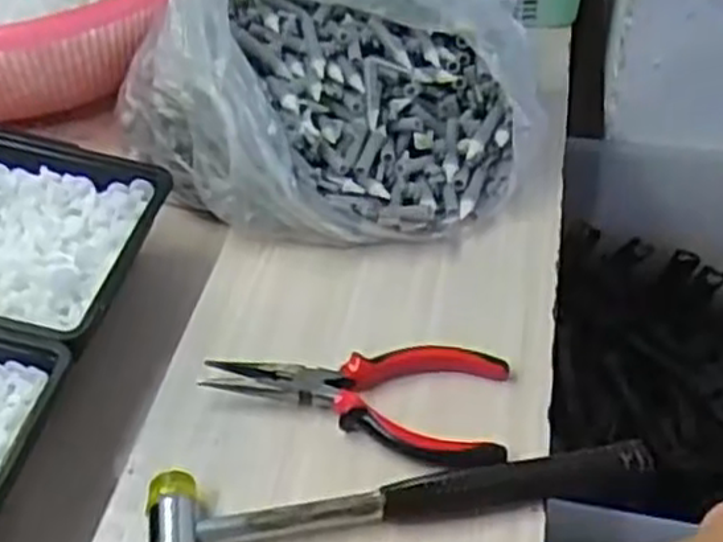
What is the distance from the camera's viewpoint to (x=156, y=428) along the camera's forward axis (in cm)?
46.9

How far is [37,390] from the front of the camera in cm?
43.2

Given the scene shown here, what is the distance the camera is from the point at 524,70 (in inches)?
23.84

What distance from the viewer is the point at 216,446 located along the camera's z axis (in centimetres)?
46.8

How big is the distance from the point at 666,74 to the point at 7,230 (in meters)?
0.504

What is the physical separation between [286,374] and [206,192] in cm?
14.5

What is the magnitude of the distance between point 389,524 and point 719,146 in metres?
0.466

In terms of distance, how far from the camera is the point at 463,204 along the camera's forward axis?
1.869ft

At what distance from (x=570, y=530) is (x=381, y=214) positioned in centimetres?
21.1

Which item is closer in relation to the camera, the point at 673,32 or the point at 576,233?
the point at 673,32

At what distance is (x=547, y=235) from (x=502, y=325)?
87 millimetres

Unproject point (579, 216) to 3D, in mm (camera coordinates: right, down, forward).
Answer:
(185, -47, 757)

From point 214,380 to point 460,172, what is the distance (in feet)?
0.705

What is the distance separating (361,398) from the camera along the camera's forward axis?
0.462m

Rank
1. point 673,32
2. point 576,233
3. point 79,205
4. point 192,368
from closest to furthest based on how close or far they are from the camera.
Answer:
point 192,368 → point 79,205 → point 673,32 → point 576,233

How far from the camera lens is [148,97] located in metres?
0.589

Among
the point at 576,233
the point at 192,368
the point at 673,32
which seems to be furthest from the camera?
the point at 576,233

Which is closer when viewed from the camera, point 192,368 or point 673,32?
point 192,368

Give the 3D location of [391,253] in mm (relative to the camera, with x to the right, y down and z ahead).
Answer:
(19, -11, 556)

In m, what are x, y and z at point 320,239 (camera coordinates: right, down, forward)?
(-0.026, -0.020, 0.561)

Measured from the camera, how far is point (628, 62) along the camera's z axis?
71.3 cm

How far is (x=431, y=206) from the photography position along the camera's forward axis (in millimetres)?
553
